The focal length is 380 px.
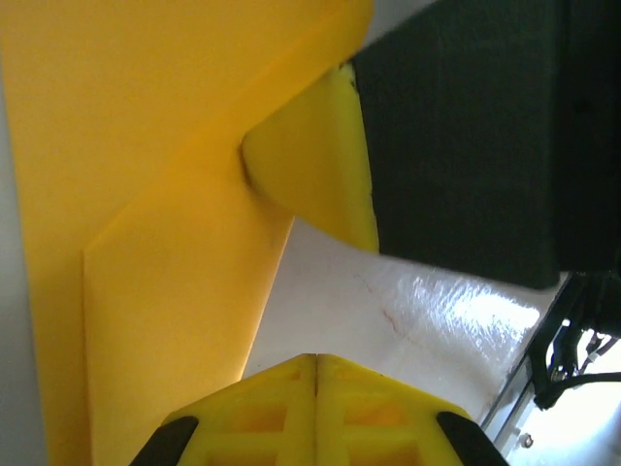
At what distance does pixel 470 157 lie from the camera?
0.06m

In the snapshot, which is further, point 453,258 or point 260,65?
point 260,65

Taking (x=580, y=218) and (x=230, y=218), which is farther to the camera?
(x=230, y=218)

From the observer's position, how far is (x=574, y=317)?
277 millimetres

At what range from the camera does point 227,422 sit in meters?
0.06

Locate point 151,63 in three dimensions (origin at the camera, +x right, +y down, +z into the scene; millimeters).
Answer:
(-32, -34, 77)

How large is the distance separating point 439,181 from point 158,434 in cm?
6.1

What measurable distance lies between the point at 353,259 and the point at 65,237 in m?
0.08

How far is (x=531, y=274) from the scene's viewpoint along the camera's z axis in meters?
0.07

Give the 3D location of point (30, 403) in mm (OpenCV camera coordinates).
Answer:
(-55, 34, 74)

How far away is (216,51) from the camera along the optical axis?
0.278 feet

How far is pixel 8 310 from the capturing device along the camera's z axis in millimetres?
69

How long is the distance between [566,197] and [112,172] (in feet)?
0.28

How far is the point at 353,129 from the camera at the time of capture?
6.4 centimetres

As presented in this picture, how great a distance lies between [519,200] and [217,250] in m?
0.07

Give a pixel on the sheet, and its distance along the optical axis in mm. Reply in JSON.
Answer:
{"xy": [146, 194], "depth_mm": 81}

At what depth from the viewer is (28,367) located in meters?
0.07
